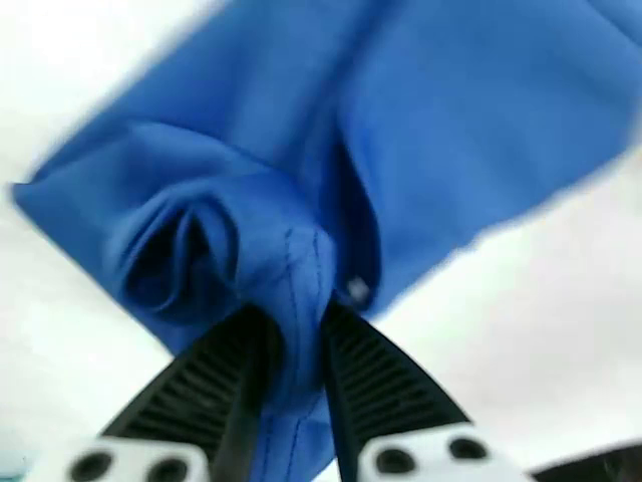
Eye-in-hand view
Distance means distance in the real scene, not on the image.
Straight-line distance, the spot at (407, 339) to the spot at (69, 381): 15.5 centimeters.
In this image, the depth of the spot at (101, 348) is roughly 19.9 centimeters.
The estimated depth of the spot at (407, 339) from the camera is 19.9 centimeters.
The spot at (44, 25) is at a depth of 13.5 centimeters.
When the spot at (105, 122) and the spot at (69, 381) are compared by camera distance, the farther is the spot at (69, 381).
